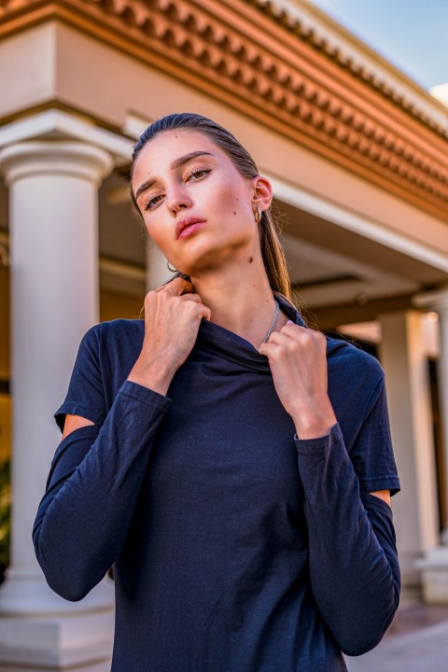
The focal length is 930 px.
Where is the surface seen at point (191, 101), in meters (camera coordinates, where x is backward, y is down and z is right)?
(-6.20, -1.56, -0.21)

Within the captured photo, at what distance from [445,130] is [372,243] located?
1.45m

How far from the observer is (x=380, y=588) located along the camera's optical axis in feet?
4.38

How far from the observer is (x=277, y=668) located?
128 centimetres

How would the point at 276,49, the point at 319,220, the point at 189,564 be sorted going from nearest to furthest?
the point at 189,564
the point at 276,49
the point at 319,220

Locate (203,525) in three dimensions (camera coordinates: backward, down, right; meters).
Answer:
(-1.29, 0.26, -0.03)

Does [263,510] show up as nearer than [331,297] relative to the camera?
Yes

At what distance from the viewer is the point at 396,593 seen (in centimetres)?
139

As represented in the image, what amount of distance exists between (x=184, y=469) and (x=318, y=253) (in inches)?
335

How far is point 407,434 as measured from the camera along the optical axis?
11469mm

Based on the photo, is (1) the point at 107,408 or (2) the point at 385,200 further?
(2) the point at 385,200

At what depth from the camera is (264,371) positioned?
4.68ft

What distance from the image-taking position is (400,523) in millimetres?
11570

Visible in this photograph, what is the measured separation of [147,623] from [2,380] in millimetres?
9284

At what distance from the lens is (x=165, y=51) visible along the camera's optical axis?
5.83 metres

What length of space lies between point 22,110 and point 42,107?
0.13 meters

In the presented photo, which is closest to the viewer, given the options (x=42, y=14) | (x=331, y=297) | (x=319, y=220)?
(x=42, y=14)

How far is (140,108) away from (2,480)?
3.67 meters

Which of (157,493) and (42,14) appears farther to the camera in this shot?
(42,14)

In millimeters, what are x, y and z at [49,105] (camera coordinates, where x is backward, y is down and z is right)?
(-5121, -1270, -957)

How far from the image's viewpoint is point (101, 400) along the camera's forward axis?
140cm

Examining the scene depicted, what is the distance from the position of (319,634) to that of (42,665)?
3898mm

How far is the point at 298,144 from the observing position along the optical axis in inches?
295
